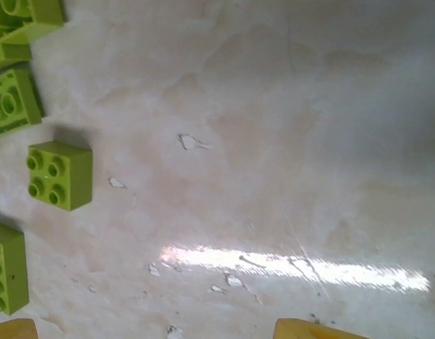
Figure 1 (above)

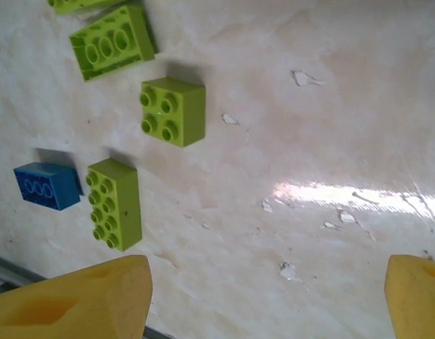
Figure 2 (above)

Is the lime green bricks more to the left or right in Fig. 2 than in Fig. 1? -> Right
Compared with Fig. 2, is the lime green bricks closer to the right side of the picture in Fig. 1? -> No
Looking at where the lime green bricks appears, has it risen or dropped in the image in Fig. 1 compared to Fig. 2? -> Dropped
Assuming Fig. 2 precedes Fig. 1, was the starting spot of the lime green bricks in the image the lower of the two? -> No
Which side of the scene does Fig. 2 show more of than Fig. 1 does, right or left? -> Left
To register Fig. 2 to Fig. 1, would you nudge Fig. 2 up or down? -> Down
